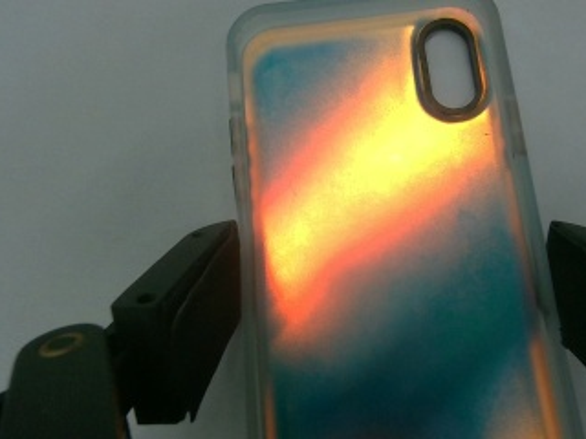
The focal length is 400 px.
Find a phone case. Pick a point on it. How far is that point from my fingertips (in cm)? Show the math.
Where the fingertips would meet: at (387, 246), depth ≈ 11.4 cm
Phone case: at (387, 275), depth ≈ 8.8 cm
Forward = object depth - fingertip depth = 8.8 - 11.4 = -2.6 cm
Right of the fingertips ≈ -0.2 cm
Down from the fingertips ≈ 0.5 cm
Distance = √(forward² + right² + down²) = √((-2.6)² + (-0.2)² + 0.5²) = 2.7 cm
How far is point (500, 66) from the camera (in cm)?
11.7
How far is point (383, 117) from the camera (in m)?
0.097
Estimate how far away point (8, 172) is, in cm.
11.4
